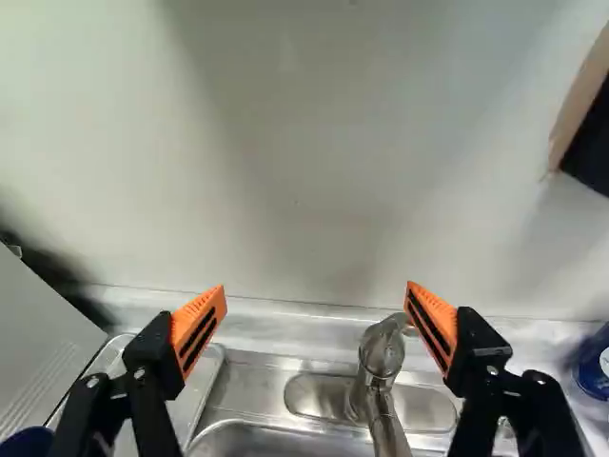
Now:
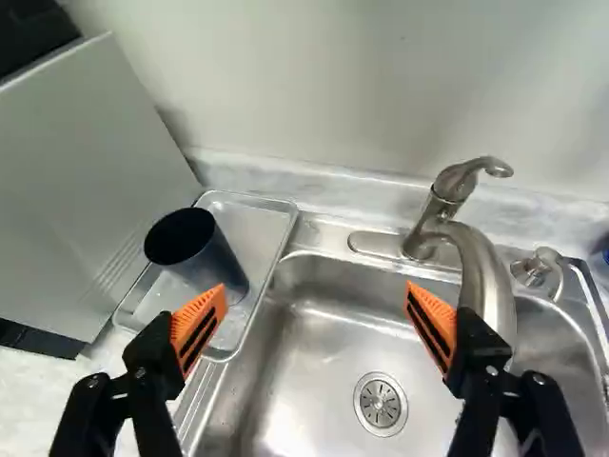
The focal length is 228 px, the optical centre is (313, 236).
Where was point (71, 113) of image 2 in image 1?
out of view
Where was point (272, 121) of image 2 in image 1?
[180, 263]
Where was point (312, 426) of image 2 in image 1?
out of view
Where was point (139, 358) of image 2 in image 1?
on the gripper
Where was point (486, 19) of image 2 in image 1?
[376, 178]
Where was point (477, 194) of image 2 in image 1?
hidden
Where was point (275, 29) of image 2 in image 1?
[157, 189]
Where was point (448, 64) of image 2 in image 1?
[350, 216]
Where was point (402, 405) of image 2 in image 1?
out of view
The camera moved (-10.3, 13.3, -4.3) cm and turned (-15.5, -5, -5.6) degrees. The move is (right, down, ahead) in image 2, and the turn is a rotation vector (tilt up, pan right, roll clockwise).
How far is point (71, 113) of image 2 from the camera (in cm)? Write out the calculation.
In image 1: out of view, so can't triangulate
Estimated depth ~ 26.9 cm
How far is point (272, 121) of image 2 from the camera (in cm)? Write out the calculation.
In image 1: (180, 263)
Lens distortion: small
With the camera's turn undone = (180, 263) rotated by (15.5, 5, 5.6) degrees = (205, 189)
Parallax in y = 189 - 121 = 68 px
Pixels from centre = 189 - 236 = -47 px
Depth = (focal length * move down - pixels from centre * move ahead) / parallax = (228 * 13.3 - (-47) * (-4.3)) / 68 = (3032.4 - 202.1) / 68 = 2830.3 / 68 = 41.6 cm
